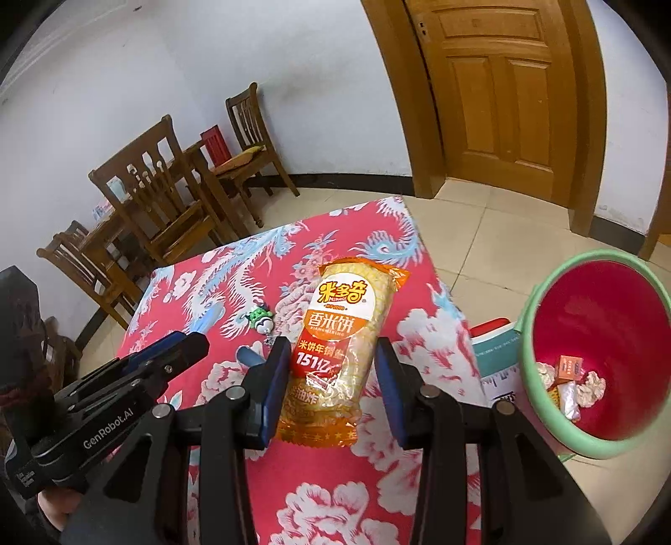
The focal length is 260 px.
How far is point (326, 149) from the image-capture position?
151.7cm

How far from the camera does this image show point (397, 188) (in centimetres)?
141.0

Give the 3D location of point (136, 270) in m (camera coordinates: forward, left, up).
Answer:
(1.137, 1.099, 0.040)

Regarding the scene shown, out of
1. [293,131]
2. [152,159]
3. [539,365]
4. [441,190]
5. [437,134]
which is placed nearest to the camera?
[539,365]

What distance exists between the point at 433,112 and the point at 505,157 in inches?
17.97

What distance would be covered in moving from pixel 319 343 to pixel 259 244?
0.35 m

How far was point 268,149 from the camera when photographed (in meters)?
1.57

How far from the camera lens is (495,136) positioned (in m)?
1.00

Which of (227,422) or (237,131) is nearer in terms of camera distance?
(227,422)

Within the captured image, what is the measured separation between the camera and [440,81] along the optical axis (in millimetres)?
964

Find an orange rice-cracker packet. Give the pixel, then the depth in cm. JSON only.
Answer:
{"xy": [342, 336], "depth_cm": 11.3}

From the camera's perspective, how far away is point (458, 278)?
0.91m

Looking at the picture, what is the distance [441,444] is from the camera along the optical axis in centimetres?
5.4

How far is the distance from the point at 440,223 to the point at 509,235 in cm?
34.7

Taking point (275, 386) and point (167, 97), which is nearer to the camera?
point (275, 386)

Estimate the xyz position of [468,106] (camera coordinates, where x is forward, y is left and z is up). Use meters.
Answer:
(0.974, -0.696, 0.883)

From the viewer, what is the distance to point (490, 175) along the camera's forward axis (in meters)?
1.17

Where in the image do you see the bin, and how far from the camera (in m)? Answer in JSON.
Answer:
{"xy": [541, 302], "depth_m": 0.224}

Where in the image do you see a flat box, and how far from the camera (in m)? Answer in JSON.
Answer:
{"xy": [495, 348], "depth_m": 0.433}

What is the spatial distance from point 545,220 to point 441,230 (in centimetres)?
57.1
